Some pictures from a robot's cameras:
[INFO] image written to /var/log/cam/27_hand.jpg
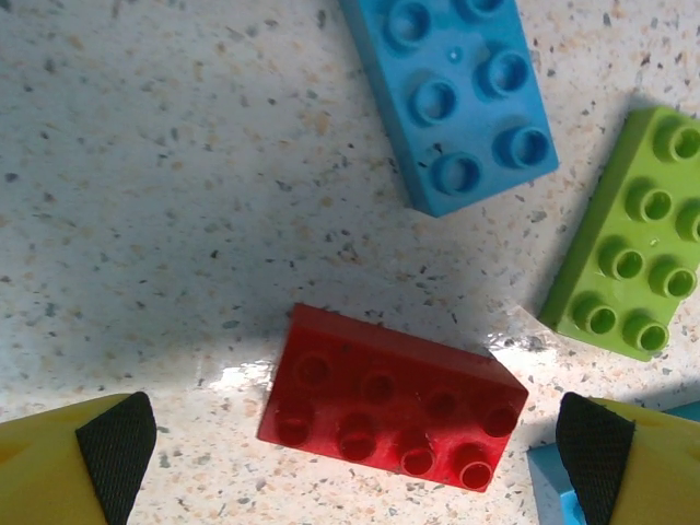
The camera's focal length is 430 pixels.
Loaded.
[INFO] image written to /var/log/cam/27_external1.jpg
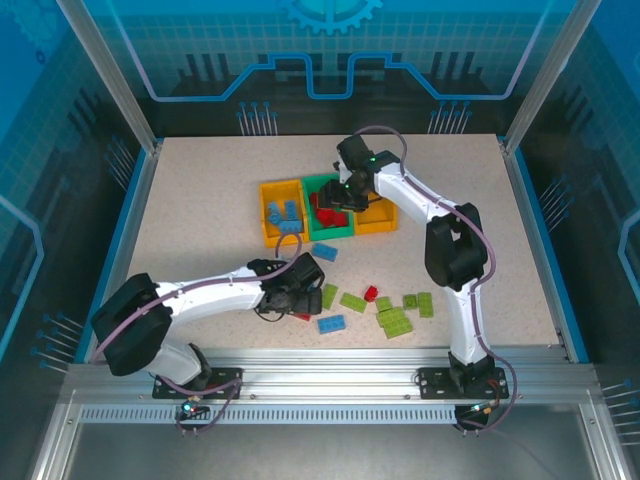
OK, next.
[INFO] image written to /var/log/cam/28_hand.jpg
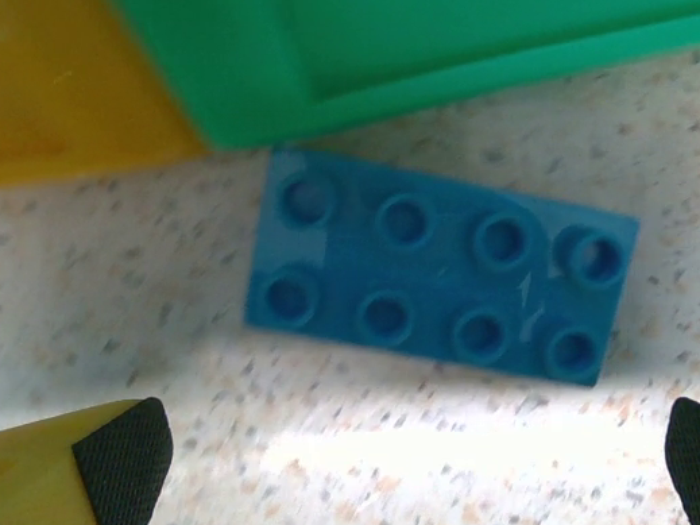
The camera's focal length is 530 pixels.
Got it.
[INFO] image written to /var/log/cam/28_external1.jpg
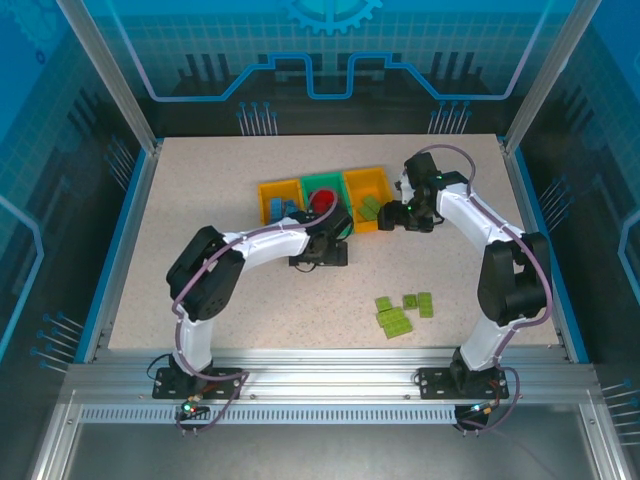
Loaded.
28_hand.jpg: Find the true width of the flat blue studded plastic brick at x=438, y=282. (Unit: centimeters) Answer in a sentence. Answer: A gripper closing on the flat blue studded plastic brick at x=438, y=282 needs an opening of about 3.1 cm.
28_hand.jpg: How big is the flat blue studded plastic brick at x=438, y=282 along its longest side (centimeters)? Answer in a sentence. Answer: The longest measurement of the flat blue studded plastic brick at x=438, y=282 is around 6.3 cm.
